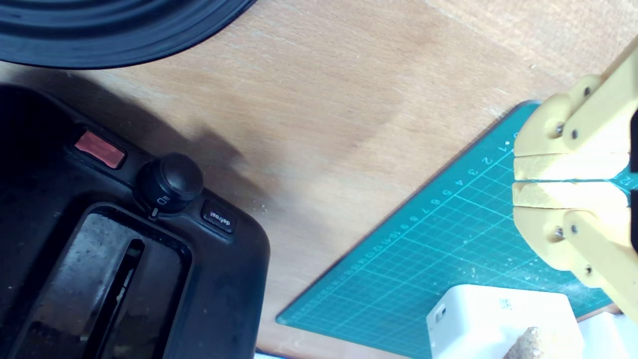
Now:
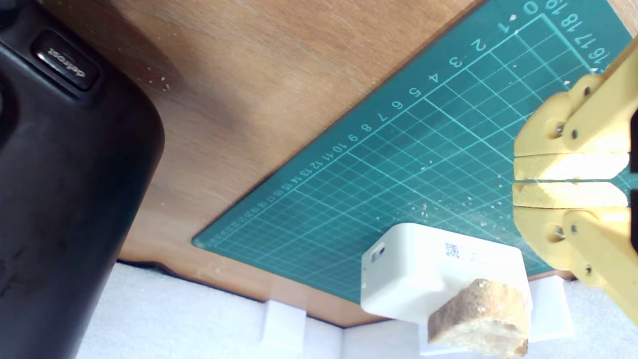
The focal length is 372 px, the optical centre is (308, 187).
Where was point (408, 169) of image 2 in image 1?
[453, 243]
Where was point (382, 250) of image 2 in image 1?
[443, 311]
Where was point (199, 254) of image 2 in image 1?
[281, 330]
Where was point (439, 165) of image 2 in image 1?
[478, 238]
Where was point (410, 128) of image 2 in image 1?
[449, 215]
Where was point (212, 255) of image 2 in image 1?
[292, 329]
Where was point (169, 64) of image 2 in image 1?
[268, 196]
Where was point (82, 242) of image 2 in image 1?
[243, 335]
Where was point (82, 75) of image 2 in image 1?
[229, 223]
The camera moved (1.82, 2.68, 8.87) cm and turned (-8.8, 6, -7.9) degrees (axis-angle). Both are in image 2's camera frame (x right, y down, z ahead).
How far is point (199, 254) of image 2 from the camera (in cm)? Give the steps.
Match in image 1: (281, 330)
Lens distortion: small
With the camera's turn undone = (281, 330) rotated by (8.8, -6, 7.9) degrees = (228, 262)
Shift in x = 228 − 199 = 29 px
Pixels from centre = 228 − 308 = -80 px
Depth = (focal length × move right − pixels from centre × move ahead) / shift = (372 × 1.82 − (-80) × 8.87) / 29 = (677.04 − (-709.6)) / 29 = 1386.64 / 29 = 47.8 cm
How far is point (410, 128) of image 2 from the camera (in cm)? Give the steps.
Match in image 1: (449, 215)
Lens distortion: small
With the camera's turn undone = (449, 215) rotated by (8.8, -6, 7.9) degrees = (405, 174)
Shift in y = 174 − 128 = 46 px
Pixels from centre = 174 − 187 = -13 px
Depth = (focal length × move down − pixels from centre × move ahead) / shift = (372 × 2.68 − (-13) × 8.87) / 46 = (996.96 − (-115.31)) / 46 = 1112.27 / 46 = 24.2 cm
